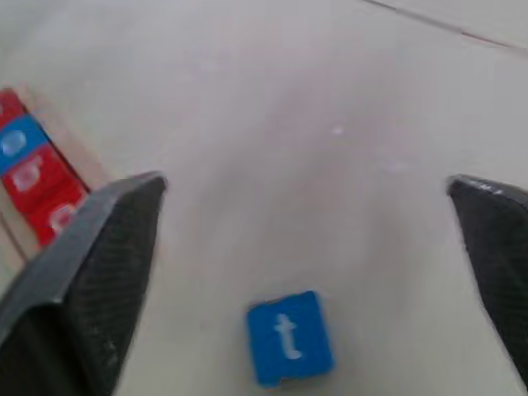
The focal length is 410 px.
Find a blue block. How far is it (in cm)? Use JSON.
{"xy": [289, 337], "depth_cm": 15.4}
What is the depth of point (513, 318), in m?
0.074
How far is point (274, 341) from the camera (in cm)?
15.4
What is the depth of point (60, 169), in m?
0.220
